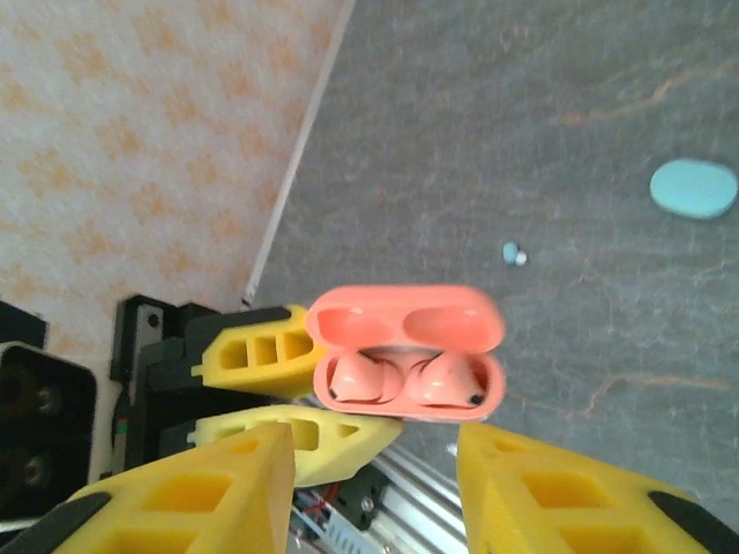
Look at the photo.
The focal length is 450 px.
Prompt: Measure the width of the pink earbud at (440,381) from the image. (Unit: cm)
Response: 2.1 cm.

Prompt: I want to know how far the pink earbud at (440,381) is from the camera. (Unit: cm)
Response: 13.3 cm.

